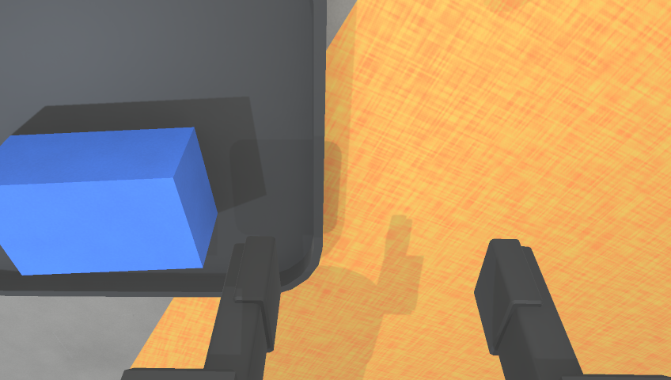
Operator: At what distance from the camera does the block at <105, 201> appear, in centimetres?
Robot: about 16.9 cm
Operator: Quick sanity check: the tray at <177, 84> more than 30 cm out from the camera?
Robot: no
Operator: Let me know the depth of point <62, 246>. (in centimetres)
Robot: about 18.3 cm
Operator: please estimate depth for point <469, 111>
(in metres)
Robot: about 0.191 m
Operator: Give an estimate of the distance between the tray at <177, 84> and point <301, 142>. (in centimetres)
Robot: about 5.3 cm
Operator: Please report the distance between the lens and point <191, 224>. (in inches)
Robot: about 7.1 in
